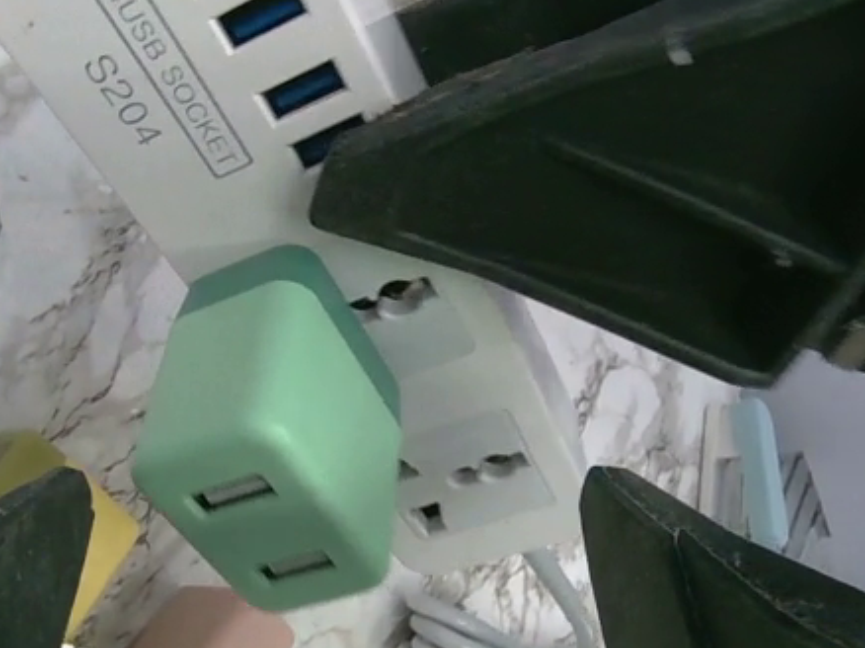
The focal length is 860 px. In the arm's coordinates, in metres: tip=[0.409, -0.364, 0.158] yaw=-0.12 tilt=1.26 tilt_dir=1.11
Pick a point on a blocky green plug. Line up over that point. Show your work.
Blocky green plug: at (273, 431)
Where the gripper would land: (340, 487)
Error right in the image ~ -0.032 m
Error up in the image ~ 0.003 m
Image right, in the arm's axes = (cos(yaw), sin(yaw)) = (cos(-0.12), sin(-0.12)) = (0.993, -0.120)
Image up, in the arm's axes = (-sin(yaw), cos(yaw)) = (0.120, 0.993)
Move = error right * image right + error up * image up = -0.032 * (0.993, -0.120) + 0.003 * (0.120, 0.993) = (-0.031, 0.007) m
Target = tip + move = (0.409, -0.364) + (-0.031, 0.007) = (0.378, -0.357) m
Distance to move = sqrt((-0.031)**2 + 0.007**2) = 0.032 m
Already lined up (within 0.02 m)? 0.032 >= 0.02, so no
